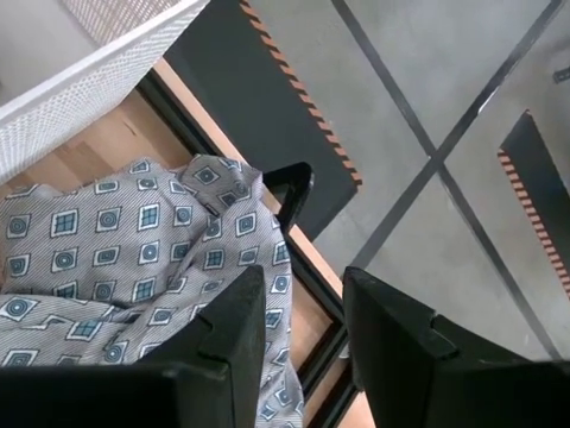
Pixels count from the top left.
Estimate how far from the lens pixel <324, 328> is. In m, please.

about 0.454 m

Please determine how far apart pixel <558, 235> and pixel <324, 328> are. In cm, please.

about 275.1 cm

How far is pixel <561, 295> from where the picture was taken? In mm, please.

about 2531 mm

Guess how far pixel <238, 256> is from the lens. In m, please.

about 0.314 m

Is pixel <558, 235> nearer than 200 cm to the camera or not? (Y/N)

N

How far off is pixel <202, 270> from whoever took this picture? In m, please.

about 0.317 m

